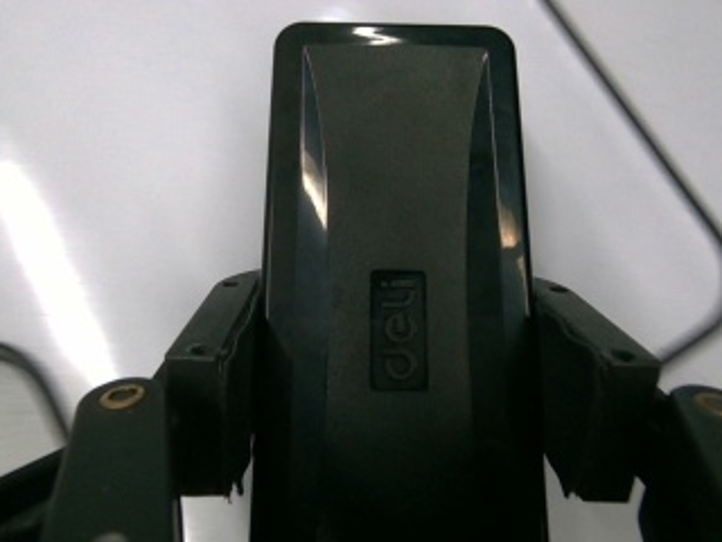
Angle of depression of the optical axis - 76°
